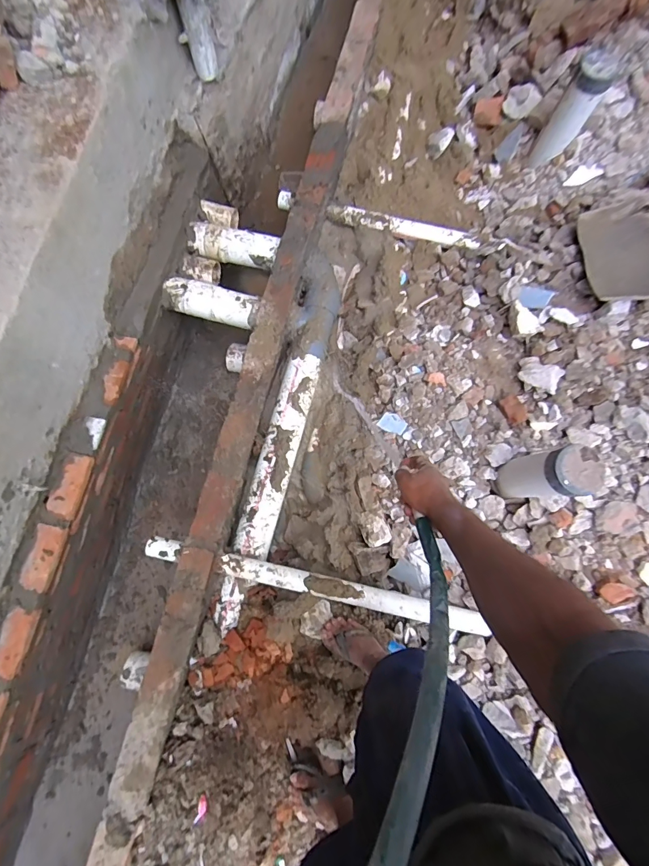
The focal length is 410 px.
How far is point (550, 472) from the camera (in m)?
1.035
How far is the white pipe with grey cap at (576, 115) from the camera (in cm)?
139.0
